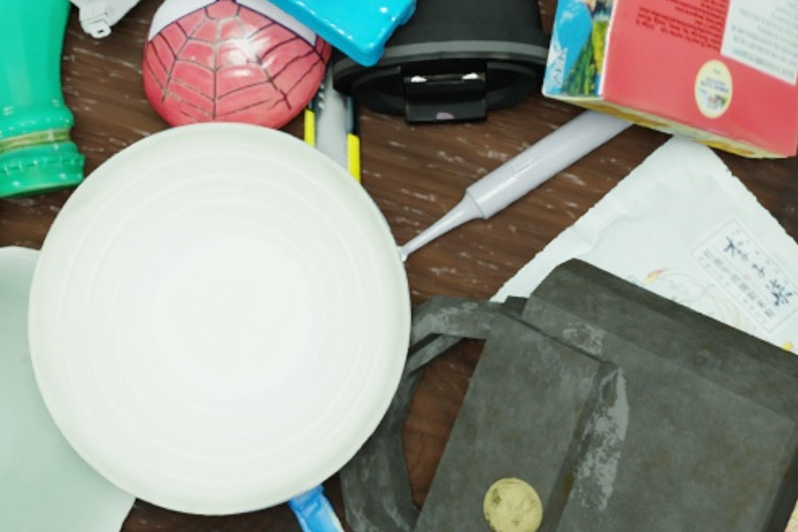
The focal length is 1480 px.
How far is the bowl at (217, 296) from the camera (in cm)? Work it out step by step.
Endpoints: (217, 122), (217, 516)
Physical span ~ 18.6 cm
Span in the image = 516 - 122 = 394 px
Distance = focal length * physical span / span in the image = 1480 * 18.6 / 394 = 69.9 cm
